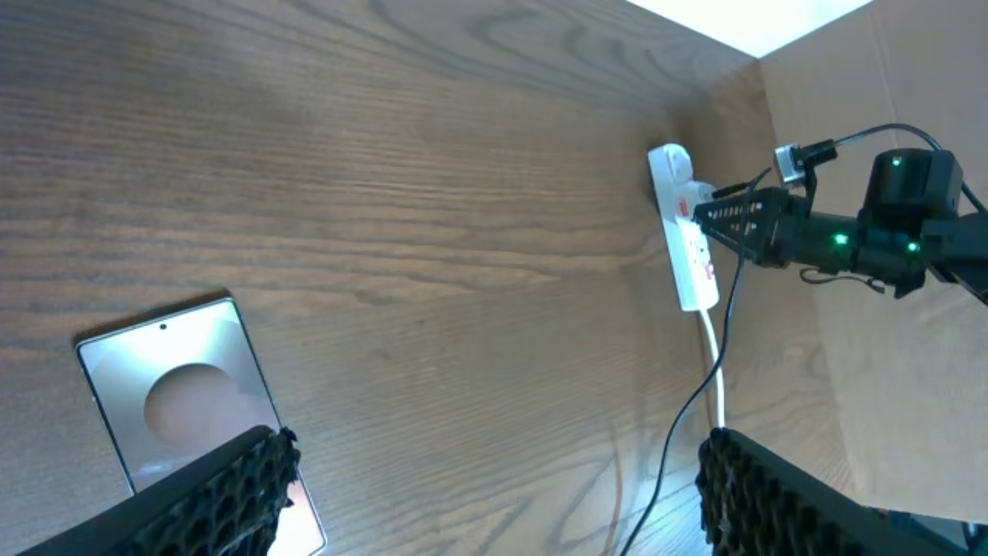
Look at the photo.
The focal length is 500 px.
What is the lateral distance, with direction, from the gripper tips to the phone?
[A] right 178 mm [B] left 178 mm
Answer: [B]
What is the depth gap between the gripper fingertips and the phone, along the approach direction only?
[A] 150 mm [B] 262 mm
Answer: [A]
